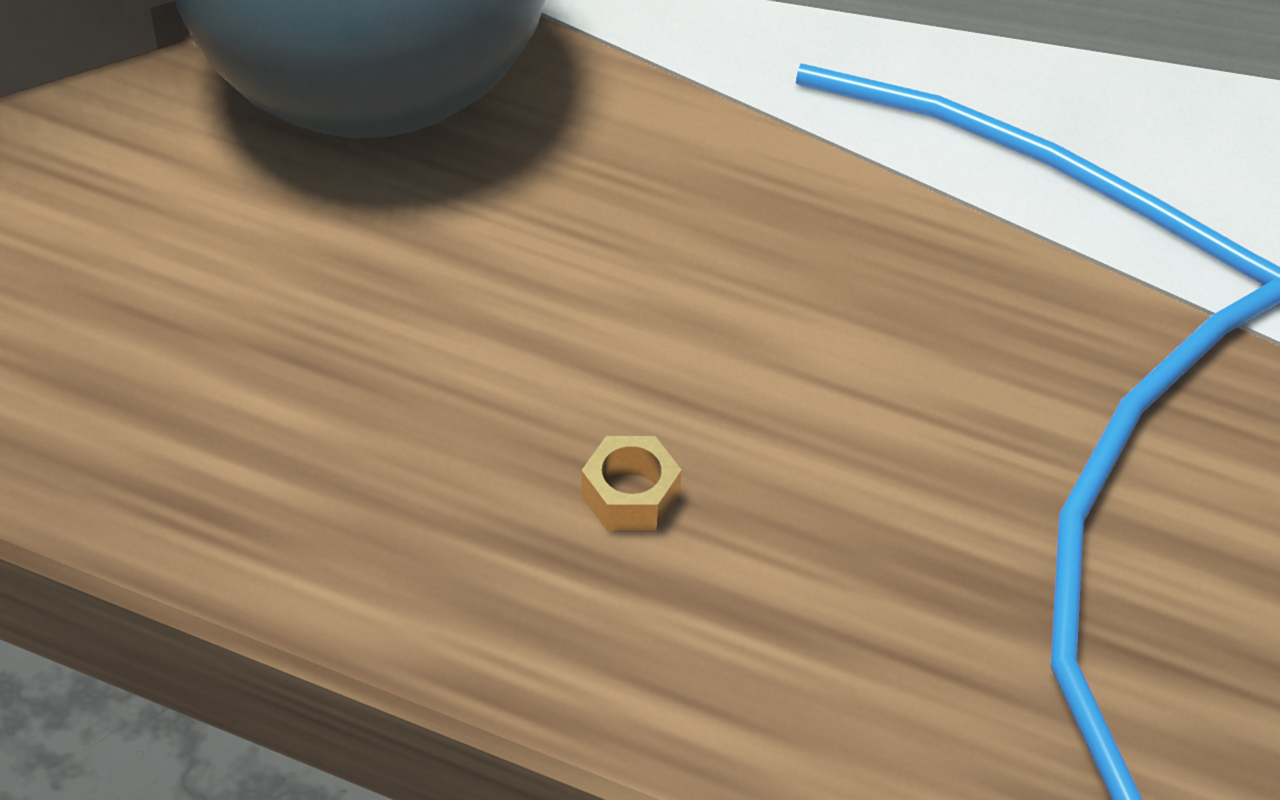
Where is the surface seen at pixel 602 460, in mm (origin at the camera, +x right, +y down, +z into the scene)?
(-6, 9, 334)

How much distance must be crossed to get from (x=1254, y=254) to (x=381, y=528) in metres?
0.149

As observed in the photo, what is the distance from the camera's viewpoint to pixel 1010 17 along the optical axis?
1.319ft

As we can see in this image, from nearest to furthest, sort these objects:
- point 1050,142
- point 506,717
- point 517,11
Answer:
point 506,717 → point 517,11 → point 1050,142

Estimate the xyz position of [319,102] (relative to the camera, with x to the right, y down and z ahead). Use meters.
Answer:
(-0.051, -0.047, 0.356)

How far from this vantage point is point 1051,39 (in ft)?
1.325

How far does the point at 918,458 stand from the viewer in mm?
345

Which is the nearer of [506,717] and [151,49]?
[506,717]

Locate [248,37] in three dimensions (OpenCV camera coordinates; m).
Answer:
(-0.061, -0.056, 0.349)

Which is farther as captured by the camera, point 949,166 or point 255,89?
point 949,166

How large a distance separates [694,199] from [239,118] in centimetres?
8.0

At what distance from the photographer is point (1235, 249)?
369 millimetres

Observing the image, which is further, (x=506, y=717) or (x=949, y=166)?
(x=949, y=166)

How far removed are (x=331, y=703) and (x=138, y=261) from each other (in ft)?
0.290

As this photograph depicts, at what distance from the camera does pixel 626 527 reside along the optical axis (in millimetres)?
334

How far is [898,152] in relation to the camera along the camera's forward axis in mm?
386

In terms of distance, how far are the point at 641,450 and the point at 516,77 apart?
0.298 feet

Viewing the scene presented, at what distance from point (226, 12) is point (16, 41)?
0.175ft

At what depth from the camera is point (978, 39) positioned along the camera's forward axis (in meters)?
0.405

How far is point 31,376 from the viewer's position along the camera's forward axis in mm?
350

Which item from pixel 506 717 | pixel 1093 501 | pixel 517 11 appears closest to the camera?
pixel 506 717

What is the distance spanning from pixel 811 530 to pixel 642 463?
2.7cm

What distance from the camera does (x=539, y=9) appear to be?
367mm
